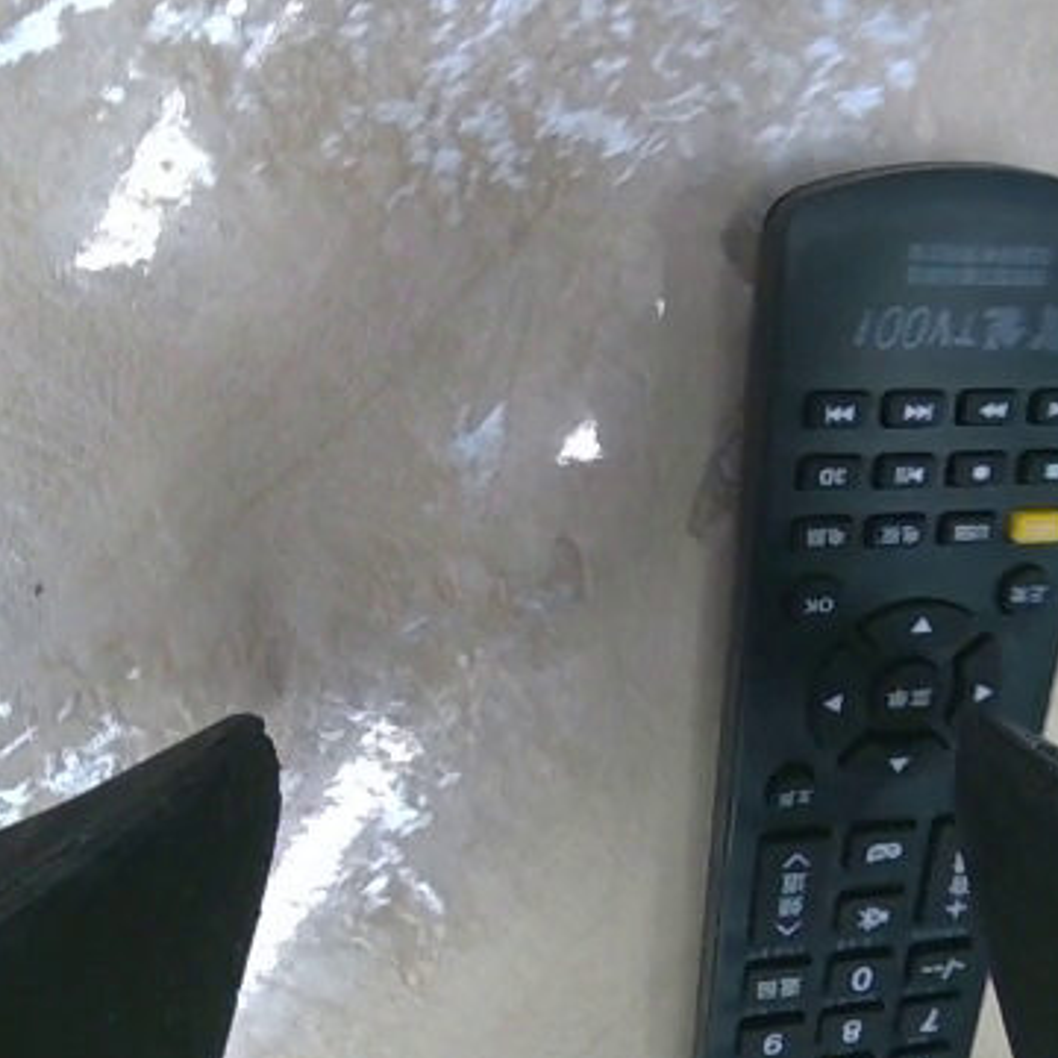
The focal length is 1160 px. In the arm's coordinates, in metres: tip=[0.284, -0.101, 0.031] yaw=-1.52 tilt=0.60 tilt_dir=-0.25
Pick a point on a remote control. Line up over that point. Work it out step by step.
Remote control: at (944, 304)
Where the gripper would land: (588, 684)
Offset right in the image ≈ 0.039 m
Offset up in the image ≈ 0.055 m
Image right, in the arm's axes = (cos(yaw), sin(yaw)) = (cos(-1.52), sin(-1.52)) = (0.051, -0.999)
Image up, in the arm's axes = (-sin(yaw), cos(yaw)) = (0.999, 0.051)
Move = offset right · image right + offset up · image up = 0.039 · (0.051, -0.999) + 0.055 · (0.999, 0.051) = (0.057, -0.036) m
Goal = tip + move = (0.284, -0.101) + (0.057, -0.036) = (0.341, -0.137) m
Distance to move = √(0.057² + (-0.036)²) = 0.067 m
Lined up before moving (within 0.02 m)? 0.067 ≥ 0.02, so no
